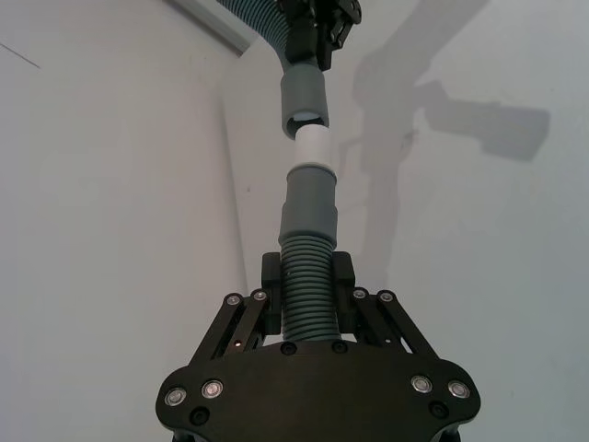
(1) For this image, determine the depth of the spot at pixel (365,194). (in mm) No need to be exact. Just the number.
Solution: 424
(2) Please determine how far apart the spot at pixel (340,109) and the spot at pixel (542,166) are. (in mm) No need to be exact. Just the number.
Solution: 271
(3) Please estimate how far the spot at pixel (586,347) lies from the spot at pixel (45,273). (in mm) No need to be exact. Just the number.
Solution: 453
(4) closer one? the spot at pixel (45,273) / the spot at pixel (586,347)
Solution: spot at pixel (586,347)
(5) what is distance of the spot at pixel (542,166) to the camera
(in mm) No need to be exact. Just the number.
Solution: 309
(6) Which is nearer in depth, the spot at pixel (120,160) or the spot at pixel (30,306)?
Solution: spot at pixel (30,306)
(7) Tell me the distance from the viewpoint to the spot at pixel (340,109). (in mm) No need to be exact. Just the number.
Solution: 507
